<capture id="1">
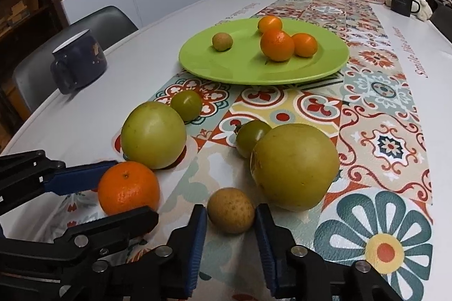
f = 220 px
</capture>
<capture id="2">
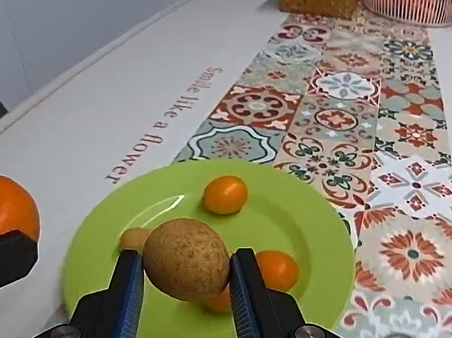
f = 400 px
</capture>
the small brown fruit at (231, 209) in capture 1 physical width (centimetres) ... 2.4
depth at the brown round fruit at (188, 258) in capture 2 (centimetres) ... 10.7
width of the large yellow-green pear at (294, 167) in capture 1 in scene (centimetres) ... 4.4
